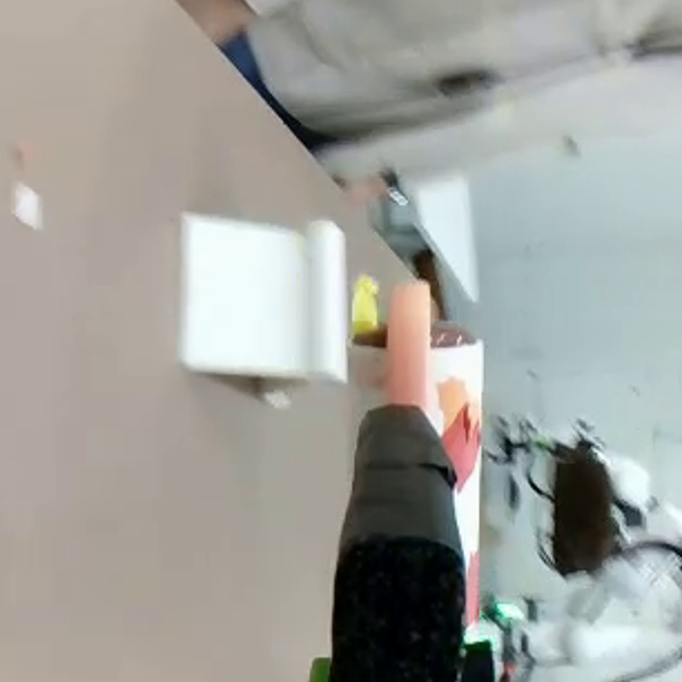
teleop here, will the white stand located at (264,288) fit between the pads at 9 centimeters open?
no

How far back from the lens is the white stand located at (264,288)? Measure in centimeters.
54.0 centimeters

